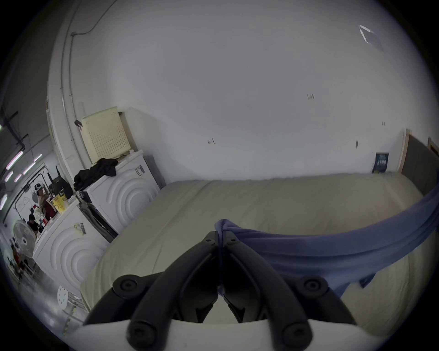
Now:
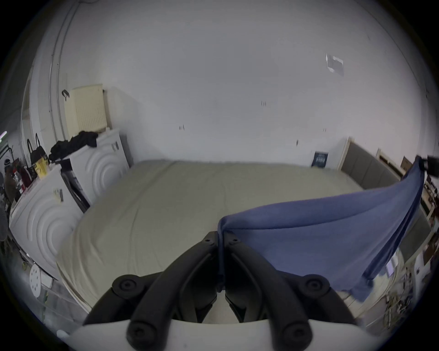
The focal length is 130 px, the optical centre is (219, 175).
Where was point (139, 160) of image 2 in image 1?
[171, 181]
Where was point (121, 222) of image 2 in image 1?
[139, 265]
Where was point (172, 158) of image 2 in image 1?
[205, 178]
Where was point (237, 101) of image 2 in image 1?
[274, 97]
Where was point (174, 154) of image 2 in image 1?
[207, 174]
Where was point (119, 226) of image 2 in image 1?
[137, 269]
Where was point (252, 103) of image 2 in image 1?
[295, 96]
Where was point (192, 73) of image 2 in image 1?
[208, 72]
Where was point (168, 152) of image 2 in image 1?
[200, 171]
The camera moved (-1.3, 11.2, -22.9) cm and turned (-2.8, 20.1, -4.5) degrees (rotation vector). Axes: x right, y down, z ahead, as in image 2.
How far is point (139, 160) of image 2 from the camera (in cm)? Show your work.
Same point in image 1: (171, 181)
Lens distortion: too large to triangulate
Depth ≈ 121.5 cm
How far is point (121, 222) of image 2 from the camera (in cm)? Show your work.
Same point in image 1: (139, 265)
Lens distortion: too large to triangulate
Depth ≈ 51.2 cm
